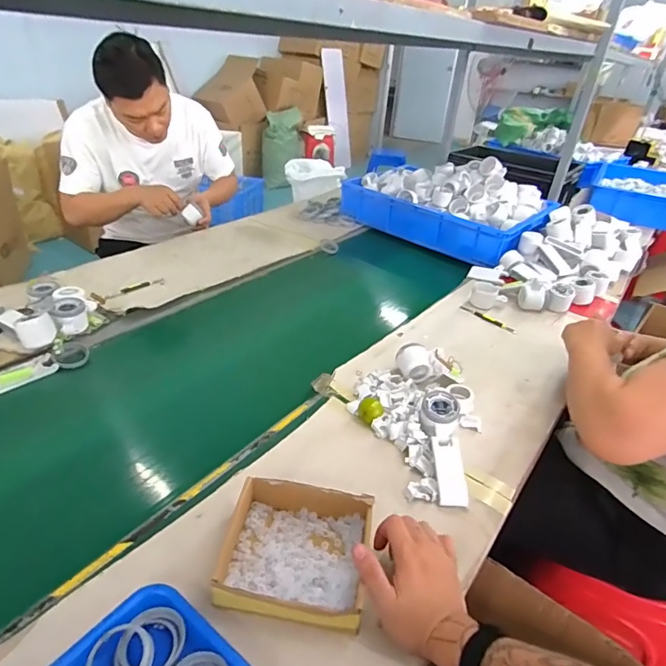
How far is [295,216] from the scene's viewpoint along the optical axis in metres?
1.660

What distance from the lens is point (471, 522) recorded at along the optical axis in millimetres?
620

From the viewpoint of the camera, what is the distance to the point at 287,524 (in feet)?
1.903

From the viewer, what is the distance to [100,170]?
5.004ft

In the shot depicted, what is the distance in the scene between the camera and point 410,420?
0.746 m

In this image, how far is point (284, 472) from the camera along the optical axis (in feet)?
2.157

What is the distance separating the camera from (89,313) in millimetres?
937

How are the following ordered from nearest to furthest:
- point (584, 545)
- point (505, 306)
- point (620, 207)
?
point (584, 545) → point (505, 306) → point (620, 207)

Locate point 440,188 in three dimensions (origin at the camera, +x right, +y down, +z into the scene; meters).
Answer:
(0.364, -0.488, 1.563)

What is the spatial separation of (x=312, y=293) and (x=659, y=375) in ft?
2.807

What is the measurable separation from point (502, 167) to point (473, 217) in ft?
0.792

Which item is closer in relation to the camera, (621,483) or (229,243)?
(621,483)

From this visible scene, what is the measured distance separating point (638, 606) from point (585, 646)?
248mm

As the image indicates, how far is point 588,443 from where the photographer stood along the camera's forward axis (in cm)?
62.9

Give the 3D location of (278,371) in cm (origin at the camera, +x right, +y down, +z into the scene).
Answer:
(-11.5, 8.2, 97.5)

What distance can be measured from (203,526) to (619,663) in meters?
0.651

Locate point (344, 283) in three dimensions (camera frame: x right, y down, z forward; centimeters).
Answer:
(3.5, -14.6, 136.6)

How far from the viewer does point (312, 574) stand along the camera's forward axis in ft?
1.737

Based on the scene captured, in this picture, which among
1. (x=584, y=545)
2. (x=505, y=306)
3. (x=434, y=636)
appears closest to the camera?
(x=434, y=636)

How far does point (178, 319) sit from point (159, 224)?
0.860 metres

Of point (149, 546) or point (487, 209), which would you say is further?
point (487, 209)

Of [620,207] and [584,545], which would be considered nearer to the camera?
[584,545]

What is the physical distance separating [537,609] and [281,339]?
2.308 ft
